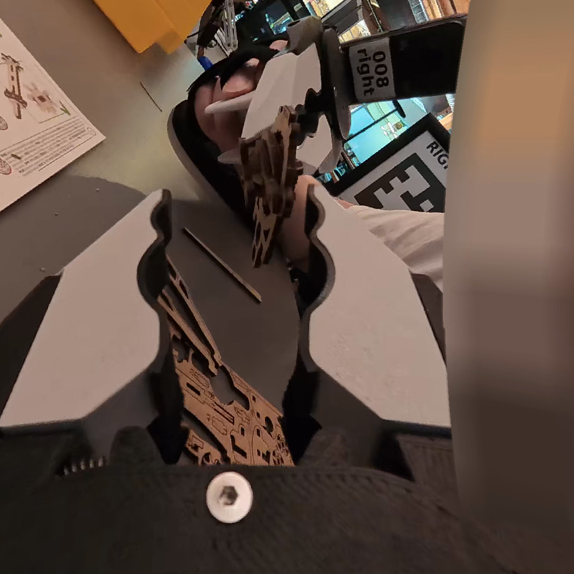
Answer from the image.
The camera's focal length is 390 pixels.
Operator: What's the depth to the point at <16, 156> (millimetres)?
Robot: 161 mm
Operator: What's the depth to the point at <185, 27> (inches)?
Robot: 13.8 in
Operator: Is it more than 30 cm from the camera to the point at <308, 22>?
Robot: No
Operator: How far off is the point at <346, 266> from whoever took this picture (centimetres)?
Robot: 9.7 cm
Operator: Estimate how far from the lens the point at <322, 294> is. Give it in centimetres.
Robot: 9.0 cm
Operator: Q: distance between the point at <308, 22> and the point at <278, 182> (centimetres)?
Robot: 13.0 cm
